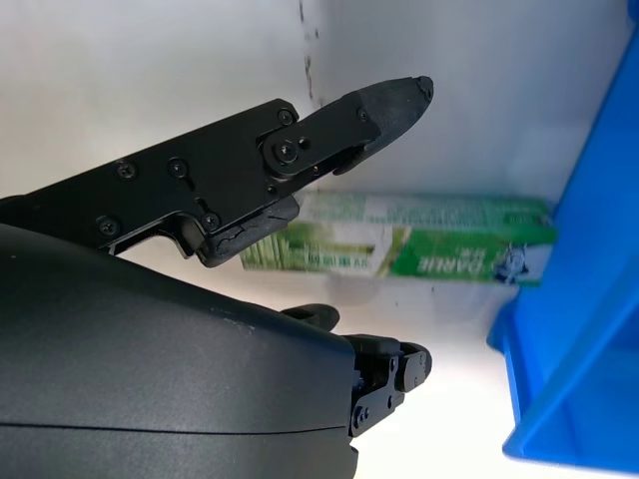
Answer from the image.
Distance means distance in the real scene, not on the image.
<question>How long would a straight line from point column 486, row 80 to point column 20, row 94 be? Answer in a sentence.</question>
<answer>Point column 486, row 80 and point column 20, row 94 are 215 millimetres apart.</answer>
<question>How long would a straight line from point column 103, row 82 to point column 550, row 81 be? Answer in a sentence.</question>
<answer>Point column 103, row 82 and point column 550, row 81 are 193 millimetres apart.</answer>
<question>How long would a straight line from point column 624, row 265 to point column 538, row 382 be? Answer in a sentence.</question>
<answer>Point column 624, row 265 and point column 538, row 382 are 83 millimetres apart.</answer>
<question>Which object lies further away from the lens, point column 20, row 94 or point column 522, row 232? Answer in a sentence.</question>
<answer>In terms of distance to the camera, between point column 20, row 94 and point column 522, row 232 the larger belongs to point column 20, row 94.</answer>
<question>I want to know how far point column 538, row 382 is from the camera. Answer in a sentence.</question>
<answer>From the lens, point column 538, row 382 is about 178 millimetres away.</answer>
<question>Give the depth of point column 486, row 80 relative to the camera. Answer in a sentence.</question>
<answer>The range from the camera to point column 486, row 80 is 156 millimetres.</answer>
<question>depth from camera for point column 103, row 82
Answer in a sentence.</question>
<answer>The distance between the camera and point column 103, row 82 comes out to 179 millimetres.</answer>
